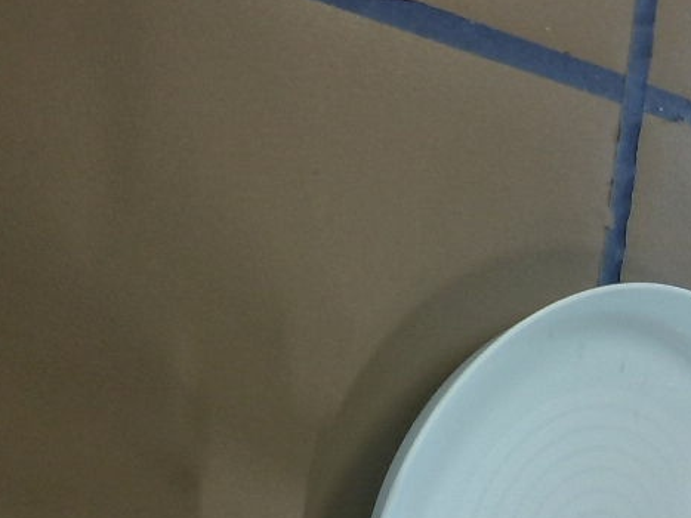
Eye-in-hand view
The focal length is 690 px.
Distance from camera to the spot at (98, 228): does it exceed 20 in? No
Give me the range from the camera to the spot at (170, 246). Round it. Approximately 18 cm.
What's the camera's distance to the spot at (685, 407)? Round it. The depth is 24 cm.
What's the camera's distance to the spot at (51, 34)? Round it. The spot at (51, 34) sits about 17 cm away.
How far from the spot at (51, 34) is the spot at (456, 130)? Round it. I'd say 11 cm.
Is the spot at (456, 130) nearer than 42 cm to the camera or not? Yes
